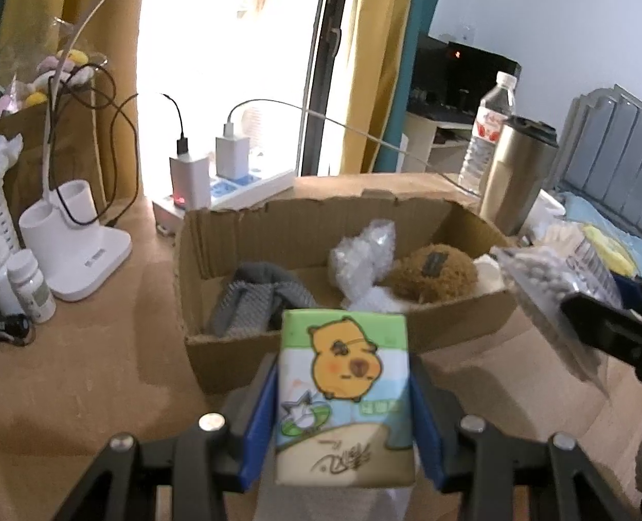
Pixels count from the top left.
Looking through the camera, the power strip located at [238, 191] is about 14.0 in away.
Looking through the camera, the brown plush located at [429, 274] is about 9.4 in away.
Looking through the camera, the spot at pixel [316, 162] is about 51.2 in away.
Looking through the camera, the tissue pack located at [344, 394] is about 3.7 in away.
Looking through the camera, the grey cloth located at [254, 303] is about 8.4 in away.
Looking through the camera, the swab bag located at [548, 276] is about 4.2 in away.
